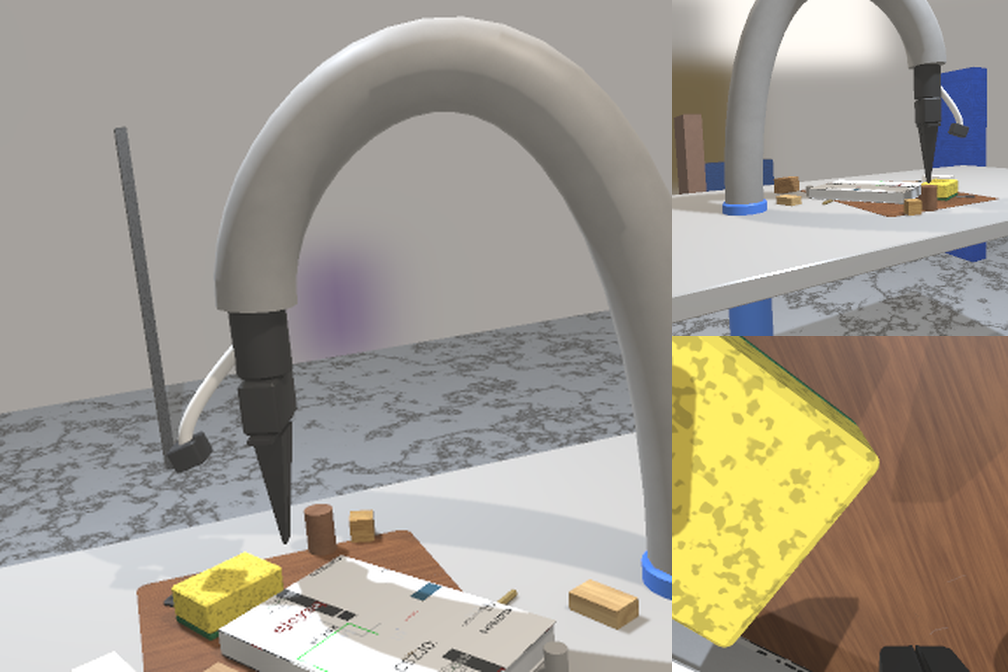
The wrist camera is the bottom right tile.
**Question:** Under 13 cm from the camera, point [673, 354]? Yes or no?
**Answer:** yes

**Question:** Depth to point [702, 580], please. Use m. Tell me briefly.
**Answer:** Point [702, 580] lies at roughly 0.111 m from the camera.

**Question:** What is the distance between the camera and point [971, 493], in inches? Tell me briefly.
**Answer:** Along the camera's viewing axis, point [971, 493] is 5.9 in out.

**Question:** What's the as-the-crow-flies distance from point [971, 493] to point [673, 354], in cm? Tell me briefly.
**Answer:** The distance separating point [971, 493] and point [673, 354] is roughly 9.2 cm.

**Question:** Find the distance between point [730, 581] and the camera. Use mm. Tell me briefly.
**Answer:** From the lens, point [730, 581] is about 112 mm away.

